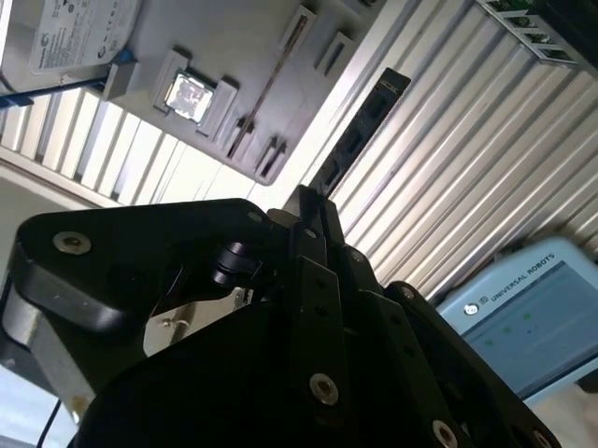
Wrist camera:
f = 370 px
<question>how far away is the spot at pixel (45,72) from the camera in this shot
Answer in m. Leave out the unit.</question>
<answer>0.232</answer>
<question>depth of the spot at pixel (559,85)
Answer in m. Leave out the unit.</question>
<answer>0.334</answer>
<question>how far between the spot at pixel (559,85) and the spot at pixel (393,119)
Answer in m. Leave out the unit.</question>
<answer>0.151</answer>
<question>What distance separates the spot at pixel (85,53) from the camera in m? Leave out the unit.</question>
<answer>0.262</answer>
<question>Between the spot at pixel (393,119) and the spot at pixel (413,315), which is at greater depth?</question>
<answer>spot at pixel (393,119)</answer>
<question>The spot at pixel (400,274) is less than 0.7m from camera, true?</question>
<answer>Yes.</answer>
